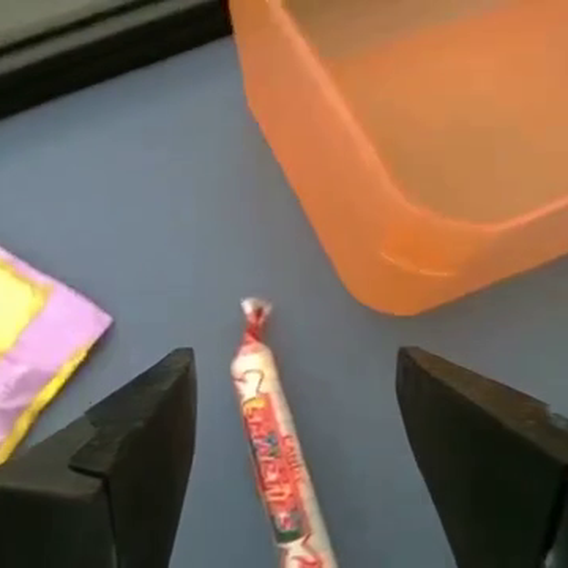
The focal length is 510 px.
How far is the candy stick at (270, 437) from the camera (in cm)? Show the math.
Actual span ≈ 1.2 cm
Edge pixels: (249, 443), (295, 431)
Apparent span = √((295 - 249)² + (443 - 431)²) = 48 px
Distance = focal length · actual span / apparent span = 510 · 1.2 / 48 = 12.8 cm
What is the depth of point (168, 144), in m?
0.184
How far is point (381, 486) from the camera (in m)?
0.135
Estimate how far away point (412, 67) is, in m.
0.191
